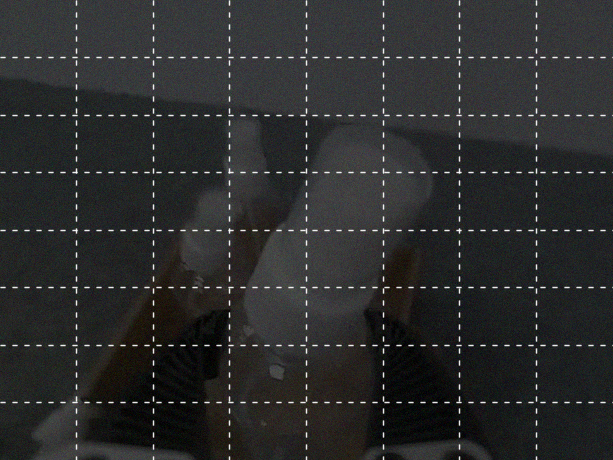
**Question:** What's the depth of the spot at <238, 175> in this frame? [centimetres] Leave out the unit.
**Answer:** 26.1

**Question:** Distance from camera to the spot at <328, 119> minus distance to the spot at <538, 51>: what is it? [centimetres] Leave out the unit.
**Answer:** 9.0

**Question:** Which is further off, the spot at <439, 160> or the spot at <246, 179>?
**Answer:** spot at <439, 160>

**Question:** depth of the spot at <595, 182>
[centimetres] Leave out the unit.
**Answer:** 46.7

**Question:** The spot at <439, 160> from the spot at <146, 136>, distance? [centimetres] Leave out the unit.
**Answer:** 31.4

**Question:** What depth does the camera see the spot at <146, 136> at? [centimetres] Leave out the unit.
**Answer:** 46.6

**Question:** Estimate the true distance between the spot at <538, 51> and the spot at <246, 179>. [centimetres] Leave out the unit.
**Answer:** 33.0

